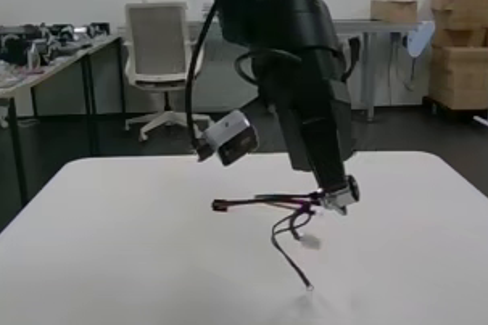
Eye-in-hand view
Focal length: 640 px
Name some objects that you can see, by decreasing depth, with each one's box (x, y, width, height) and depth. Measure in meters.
- cardboard box: [370, 0, 49, 24]; 4.811 m
- office chair: [126, 3, 66, 139]; 4.225 m

